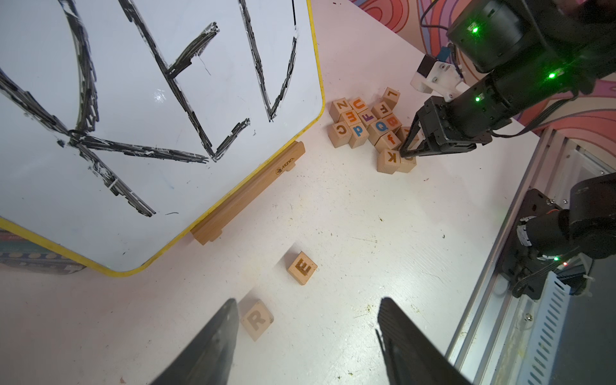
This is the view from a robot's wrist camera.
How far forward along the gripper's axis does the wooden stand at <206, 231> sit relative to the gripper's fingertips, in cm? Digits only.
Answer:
15.0
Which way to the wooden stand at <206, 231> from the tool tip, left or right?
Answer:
left
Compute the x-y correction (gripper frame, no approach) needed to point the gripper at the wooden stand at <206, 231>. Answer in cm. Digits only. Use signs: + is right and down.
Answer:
-12.4, 7.4
